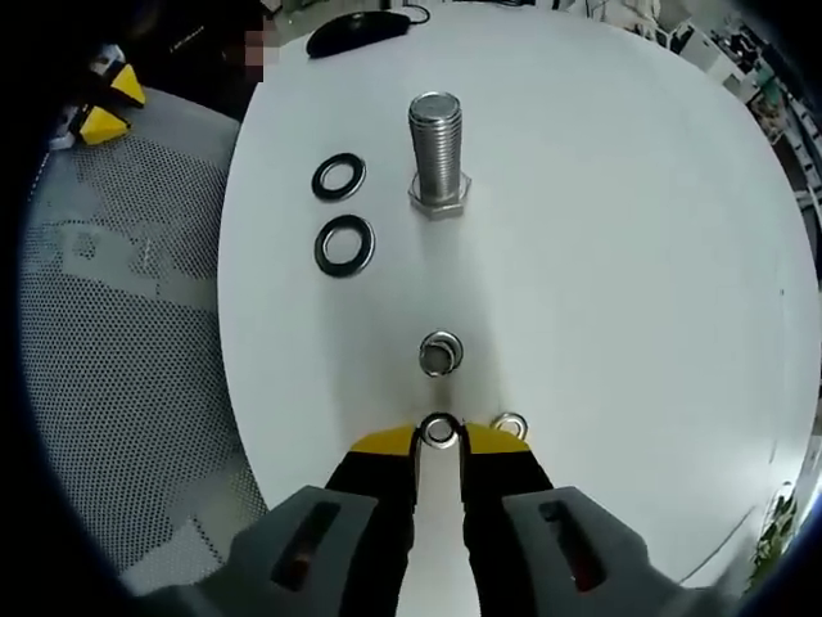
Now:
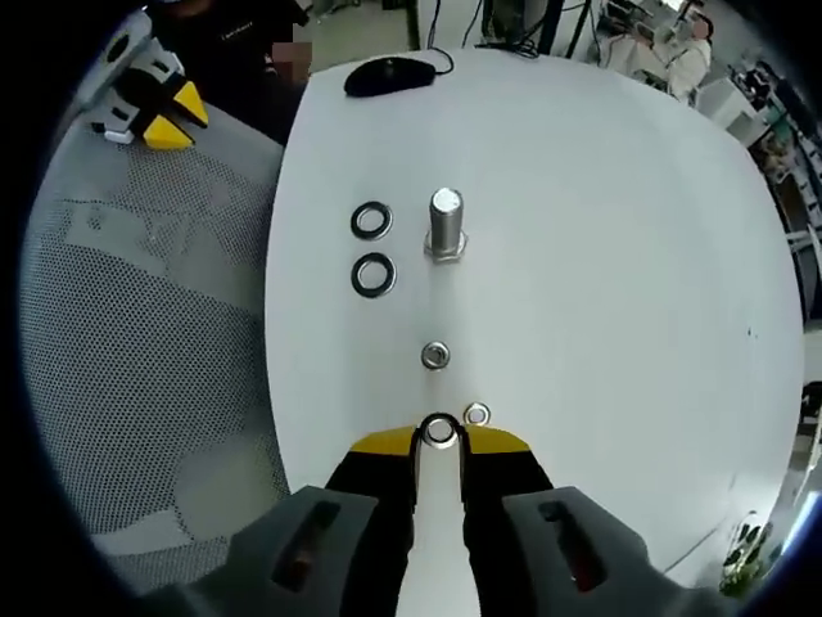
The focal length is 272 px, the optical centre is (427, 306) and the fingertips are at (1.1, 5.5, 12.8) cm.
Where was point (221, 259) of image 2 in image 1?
[175, 254]
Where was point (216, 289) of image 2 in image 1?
[170, 290]
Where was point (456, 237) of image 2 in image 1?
[455, 176]
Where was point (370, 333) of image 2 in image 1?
[346, 320]
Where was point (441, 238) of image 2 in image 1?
[433, 177]
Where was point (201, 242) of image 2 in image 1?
[153, 239]
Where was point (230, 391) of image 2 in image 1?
[205, 404]
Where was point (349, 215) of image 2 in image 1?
[312, 173]
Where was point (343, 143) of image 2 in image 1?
[305, 101]
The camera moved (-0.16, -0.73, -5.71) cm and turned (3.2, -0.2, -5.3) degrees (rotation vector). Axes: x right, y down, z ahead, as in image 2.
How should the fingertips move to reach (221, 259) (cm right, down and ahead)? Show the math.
Match in image 1: (175, 254)
Lens distortion: too large to triangulate
Estimated depth ≈ 20.1 cm
Right of the camera ≈ -19.7 cm
Down from the camera ≈ -4.5 cm
Offset = (right, down, depth) − fingertips = (-19.7, -4.5, 20.1) − (1.1, 5.5, 12.8) = (-20.8, -10.0, 7.3) cm
Would closing now pinch that exact spot? no
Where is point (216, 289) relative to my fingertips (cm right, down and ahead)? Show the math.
Match in image 1: (170, 290)
Lens distortion: too large to triangulate
Estimated depth ≈ 19.8 cm
Right of the camera ≈ -19.9 cm
Down from the camera ≈ -1.6 cm
Offset = (right, down, depth) − fingertips = (-19.9, -1.6, 19.8) − (1.1, 5.5, 12.8) = (-21.0, -7.1, 7.0) cm
Would closing now pinch that exact spot? no
